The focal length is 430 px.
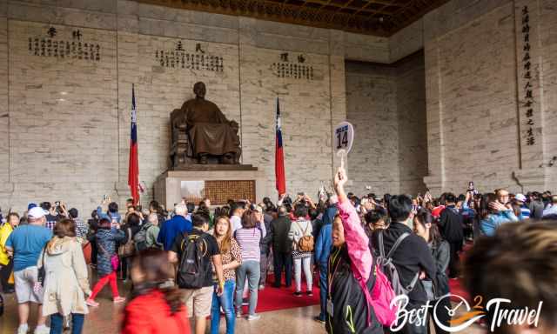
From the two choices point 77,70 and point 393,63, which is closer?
point 77,70

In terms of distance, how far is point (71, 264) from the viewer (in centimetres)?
380

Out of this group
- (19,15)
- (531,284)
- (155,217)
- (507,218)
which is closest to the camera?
(531,284)

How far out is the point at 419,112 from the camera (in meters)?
16.9

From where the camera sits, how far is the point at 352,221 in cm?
227

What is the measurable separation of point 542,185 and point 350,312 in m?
10.7

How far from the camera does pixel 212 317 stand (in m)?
4.03

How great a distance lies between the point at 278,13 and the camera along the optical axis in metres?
15.1

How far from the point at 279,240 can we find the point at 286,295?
2.54ft

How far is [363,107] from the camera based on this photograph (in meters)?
17.4

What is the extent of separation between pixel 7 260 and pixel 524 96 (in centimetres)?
1228

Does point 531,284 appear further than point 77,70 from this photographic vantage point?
No

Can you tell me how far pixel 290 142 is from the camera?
49.2ft

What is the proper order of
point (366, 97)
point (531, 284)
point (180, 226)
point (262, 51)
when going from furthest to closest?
point (366, 97)
point (262, 51)
point (180, 226)
point (531, 284)

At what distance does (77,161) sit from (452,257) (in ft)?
34.0

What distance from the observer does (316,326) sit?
14.9 feet

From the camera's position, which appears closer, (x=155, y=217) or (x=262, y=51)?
(x=155, y=217)

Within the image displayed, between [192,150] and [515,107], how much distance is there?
897 cm

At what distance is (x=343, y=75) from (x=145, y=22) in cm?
708

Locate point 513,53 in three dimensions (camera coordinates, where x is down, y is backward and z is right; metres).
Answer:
(-3.16, -11.95, 6.55)

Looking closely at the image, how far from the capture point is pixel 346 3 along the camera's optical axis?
1512 centimetres

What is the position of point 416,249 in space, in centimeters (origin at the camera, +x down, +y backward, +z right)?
(50, -262, 84)

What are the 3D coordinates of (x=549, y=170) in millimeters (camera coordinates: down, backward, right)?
(77, -10922, 6889)
